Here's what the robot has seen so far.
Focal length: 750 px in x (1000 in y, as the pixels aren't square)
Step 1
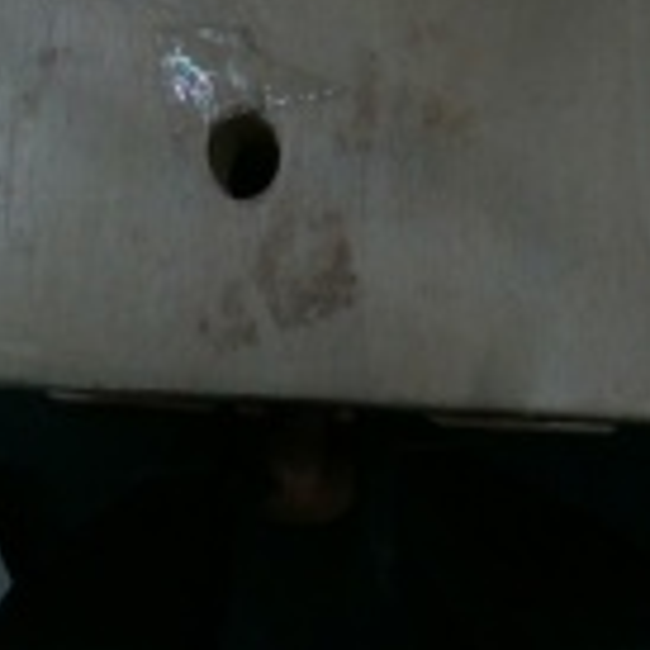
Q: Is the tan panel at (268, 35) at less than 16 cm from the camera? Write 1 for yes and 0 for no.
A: 1
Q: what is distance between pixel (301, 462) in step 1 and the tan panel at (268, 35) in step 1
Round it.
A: Approximately 6 cm.
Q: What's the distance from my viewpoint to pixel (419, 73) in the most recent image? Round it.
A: Approximately 10 cm.
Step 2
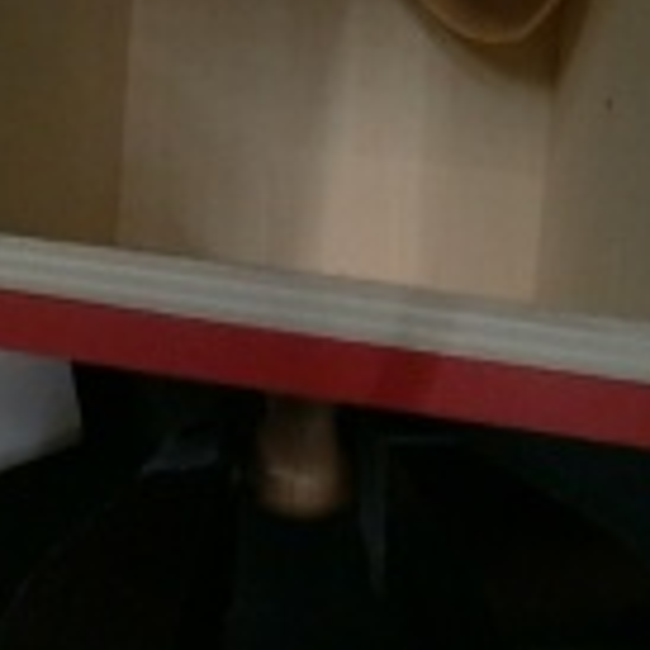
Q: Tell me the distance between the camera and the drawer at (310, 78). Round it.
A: Approximately 18 cm.
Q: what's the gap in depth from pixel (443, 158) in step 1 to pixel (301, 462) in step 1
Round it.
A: Approximately 4 cm.
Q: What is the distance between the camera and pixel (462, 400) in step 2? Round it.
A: Approximately 9 cm.
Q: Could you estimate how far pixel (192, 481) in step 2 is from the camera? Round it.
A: Approximately 11 cm.
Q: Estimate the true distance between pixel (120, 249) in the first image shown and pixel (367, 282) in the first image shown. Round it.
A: Approximately 3 cm.
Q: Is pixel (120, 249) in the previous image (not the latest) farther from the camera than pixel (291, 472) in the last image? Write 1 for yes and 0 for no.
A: 0
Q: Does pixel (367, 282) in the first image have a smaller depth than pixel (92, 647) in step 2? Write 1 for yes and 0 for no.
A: 0
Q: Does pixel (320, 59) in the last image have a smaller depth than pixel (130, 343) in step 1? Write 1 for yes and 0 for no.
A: 0
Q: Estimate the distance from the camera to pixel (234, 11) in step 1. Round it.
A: Approximately 10 cm.
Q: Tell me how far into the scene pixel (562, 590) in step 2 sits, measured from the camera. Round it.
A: Approximately 8 cm.
